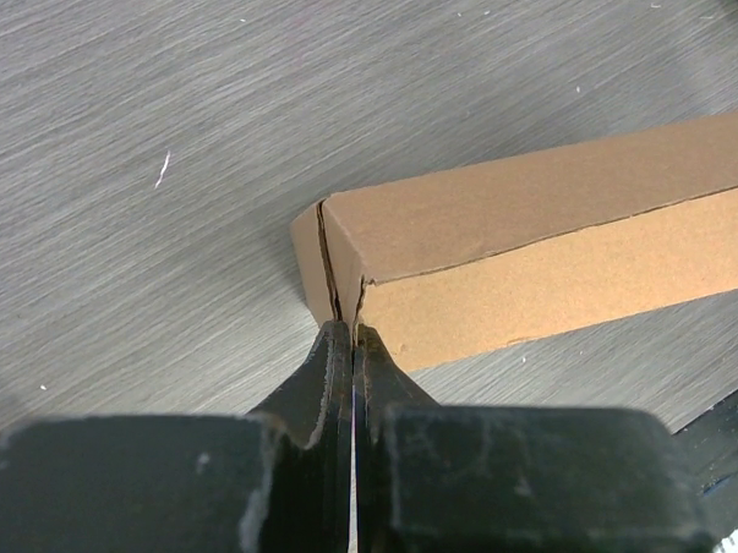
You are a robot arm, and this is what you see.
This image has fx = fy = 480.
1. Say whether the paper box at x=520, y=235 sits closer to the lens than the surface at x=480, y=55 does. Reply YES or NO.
YES
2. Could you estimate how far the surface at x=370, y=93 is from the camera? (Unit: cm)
About 33.4 centimeters
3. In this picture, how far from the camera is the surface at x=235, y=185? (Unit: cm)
About 31.9 centimeters
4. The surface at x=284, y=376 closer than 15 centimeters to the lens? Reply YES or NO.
NO
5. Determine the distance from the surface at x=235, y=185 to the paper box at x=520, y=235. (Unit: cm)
About 21.8 centimeters
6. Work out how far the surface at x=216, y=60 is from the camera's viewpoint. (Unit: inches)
About 12.3 inches
